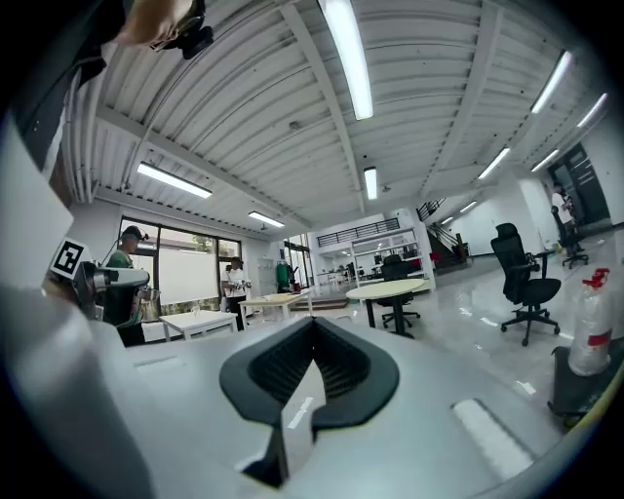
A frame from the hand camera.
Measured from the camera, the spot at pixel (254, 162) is 2.07 m away.
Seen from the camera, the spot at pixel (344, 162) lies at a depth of 2.45 m.
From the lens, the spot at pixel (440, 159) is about 2.27 m away.
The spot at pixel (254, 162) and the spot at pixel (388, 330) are 3.35 m apart.
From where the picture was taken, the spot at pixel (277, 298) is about 2.36 m away.
